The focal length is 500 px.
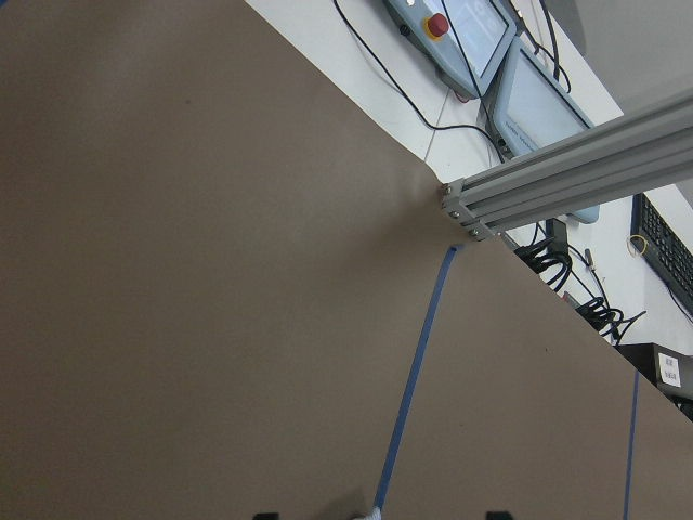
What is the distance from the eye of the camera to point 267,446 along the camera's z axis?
1.137ft

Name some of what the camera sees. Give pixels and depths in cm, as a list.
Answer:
- aluminium post (563, 179): 42.4 cm

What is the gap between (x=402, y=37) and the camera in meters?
0.704

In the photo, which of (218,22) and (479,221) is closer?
(218,22)

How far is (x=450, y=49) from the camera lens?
71.3 centimetres

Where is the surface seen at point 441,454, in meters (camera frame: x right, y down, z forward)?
(0.083, 0.169, 0.443)

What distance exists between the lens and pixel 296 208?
40.4 cm

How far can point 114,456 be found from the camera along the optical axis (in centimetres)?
28.8

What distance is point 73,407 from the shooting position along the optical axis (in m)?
0.280

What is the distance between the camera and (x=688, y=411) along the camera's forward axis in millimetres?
910

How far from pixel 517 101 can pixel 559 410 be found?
48.6 centimetres

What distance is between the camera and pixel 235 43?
0.400 meters

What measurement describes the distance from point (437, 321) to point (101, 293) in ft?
0.973

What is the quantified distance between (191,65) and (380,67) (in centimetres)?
35.1

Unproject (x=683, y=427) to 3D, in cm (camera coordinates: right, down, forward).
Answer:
(52.6, 25.7, 78.2)

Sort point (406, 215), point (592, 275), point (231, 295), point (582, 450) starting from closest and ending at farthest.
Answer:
1. point (231, 295)
2. point (406, 215)
3. point (582, 450)
4. point (592, 275)

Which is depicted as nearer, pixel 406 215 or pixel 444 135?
pixel 406 215

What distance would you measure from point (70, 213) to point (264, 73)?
0.194m
